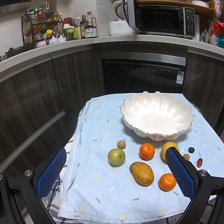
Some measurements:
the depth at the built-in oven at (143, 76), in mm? Approximately 761 mm.
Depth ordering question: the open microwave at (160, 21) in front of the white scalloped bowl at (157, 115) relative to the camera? No
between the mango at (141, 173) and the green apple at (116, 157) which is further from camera The green apple is further.
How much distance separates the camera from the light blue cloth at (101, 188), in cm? About 26.0 cm from the camera.
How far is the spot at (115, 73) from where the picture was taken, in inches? Somewhere near 33.4 in.
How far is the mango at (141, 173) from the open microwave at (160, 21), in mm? Estimated: 970 mm.
